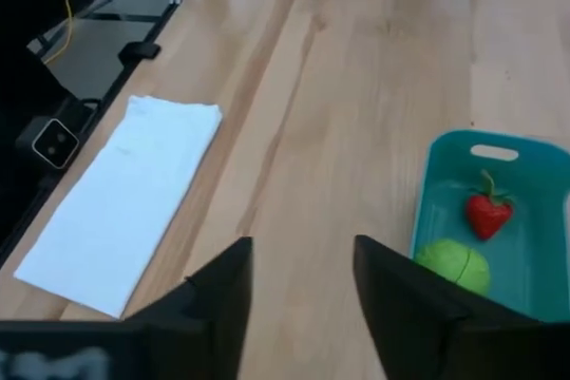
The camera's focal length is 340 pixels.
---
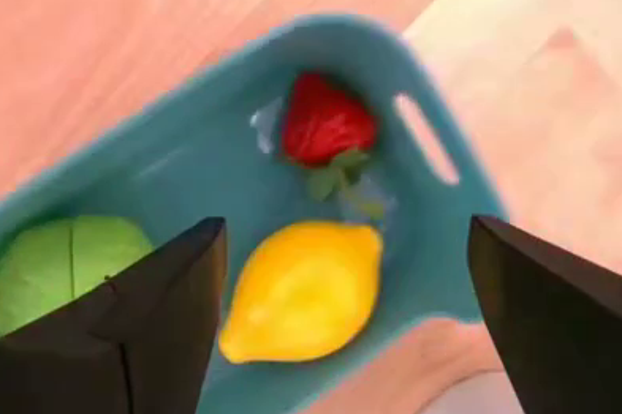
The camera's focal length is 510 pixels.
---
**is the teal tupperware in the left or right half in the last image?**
left

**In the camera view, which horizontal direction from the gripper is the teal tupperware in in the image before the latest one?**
right

